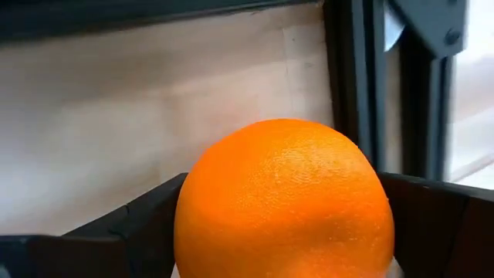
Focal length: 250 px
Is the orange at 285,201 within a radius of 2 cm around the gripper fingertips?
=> no
